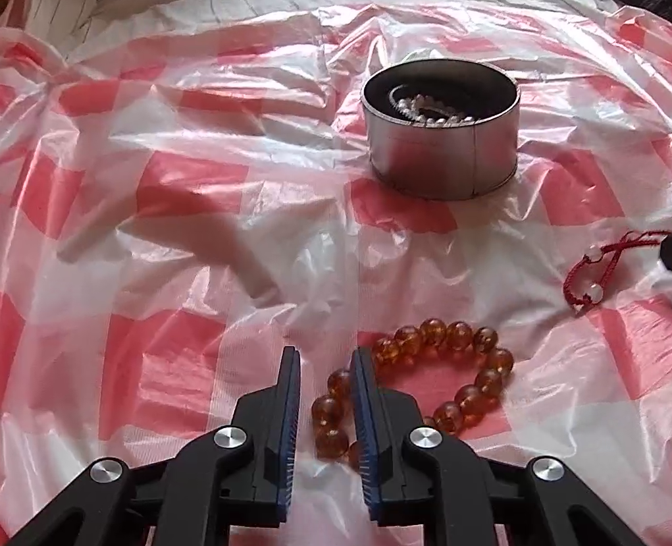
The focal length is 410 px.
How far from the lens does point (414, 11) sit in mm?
389

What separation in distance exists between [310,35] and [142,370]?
357 mm

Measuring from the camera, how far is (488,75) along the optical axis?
0.764 ft

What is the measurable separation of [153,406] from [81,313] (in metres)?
0.060

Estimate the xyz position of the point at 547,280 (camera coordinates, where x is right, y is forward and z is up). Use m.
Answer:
(0.102, 0.177, -0.004)

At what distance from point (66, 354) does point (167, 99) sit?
0.604 ft

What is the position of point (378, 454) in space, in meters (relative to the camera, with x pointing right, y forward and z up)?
(0.009, 0.078, -0.038)

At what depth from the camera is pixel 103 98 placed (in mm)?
246

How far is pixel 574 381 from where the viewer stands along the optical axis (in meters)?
0.144

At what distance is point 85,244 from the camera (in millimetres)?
183

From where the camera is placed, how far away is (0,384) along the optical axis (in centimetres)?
12.5

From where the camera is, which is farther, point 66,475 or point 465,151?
point 465,151

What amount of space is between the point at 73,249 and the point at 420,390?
18.2cm

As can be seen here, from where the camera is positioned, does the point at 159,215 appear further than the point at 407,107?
No

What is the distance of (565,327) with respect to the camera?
0.162 meters

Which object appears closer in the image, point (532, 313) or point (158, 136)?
point (532, 313)

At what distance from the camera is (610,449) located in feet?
0.385

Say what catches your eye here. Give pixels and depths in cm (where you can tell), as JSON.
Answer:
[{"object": "amber bead bracelet", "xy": [455, 356]}, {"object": "red-and-white checked plastic sheet", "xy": [126, 290], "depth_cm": 16.5}, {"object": "round metal tin", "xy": [441, 157], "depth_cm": 20.3}, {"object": "pearl strand", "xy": [428, 108]}, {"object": "red cord bracelet", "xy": [592, 271]}]
